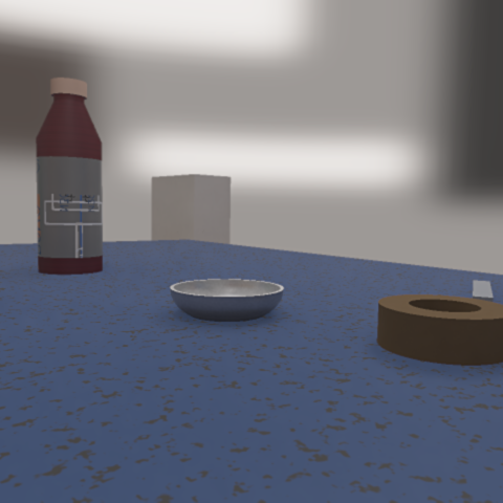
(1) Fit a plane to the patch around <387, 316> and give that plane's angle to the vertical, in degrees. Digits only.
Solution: 0
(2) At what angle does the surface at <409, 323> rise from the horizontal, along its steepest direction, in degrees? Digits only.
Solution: 90
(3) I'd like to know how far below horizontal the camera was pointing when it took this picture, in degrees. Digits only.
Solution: 5
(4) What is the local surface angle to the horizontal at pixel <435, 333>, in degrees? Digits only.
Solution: 90
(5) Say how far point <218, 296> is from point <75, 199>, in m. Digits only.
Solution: 0.239
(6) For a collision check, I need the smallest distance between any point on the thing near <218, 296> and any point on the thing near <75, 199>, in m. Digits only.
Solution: 0.178
